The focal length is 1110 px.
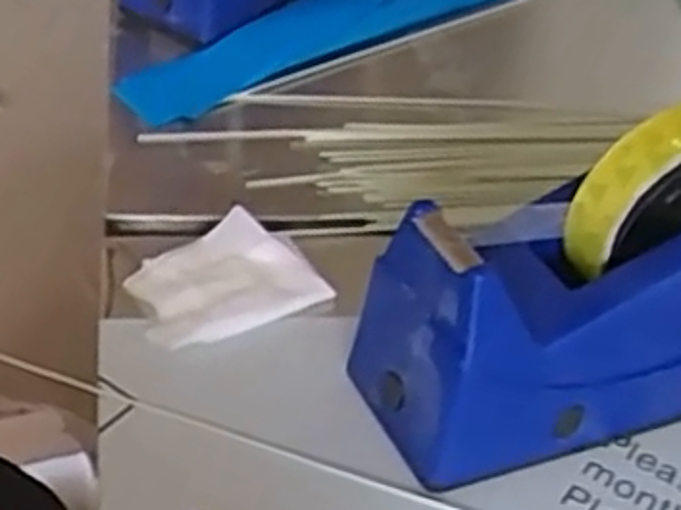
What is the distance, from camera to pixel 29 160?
1341 millimetres

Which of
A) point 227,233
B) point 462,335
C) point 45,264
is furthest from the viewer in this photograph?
point 45,264

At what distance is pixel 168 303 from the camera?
0.483m

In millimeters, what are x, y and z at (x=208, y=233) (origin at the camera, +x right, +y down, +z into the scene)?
(-61, -10, 514)

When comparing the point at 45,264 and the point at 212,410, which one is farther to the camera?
the point at 45,264

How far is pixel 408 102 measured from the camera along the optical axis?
625 millimetres

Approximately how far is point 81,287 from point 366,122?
2.117 feet

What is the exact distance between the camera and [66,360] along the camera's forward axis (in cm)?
114.2

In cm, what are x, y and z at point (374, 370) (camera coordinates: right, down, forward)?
(1.3, 4.5, 44.2)

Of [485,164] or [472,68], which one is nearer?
[485,164]

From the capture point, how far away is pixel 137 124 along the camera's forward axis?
58.1 centimetres

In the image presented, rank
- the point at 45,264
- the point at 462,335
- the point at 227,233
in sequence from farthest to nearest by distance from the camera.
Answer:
the point at 45,264, the point at 227,233, the point at 462,335

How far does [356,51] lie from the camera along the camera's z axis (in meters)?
0.657

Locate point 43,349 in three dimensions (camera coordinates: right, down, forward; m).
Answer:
(-0.311, 0.099, 1.143)

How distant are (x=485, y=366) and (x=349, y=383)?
0.269 ft

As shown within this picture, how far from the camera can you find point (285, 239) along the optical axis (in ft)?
1.704

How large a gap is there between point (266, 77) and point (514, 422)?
0.286 meters

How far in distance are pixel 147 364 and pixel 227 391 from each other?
0.036m

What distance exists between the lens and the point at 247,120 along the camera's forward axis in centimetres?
60.3

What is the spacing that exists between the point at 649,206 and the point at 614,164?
27mm

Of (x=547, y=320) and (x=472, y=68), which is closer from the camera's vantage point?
(x=547, y=320)

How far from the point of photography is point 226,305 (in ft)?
1.587

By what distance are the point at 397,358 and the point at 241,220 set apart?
0.128 meters
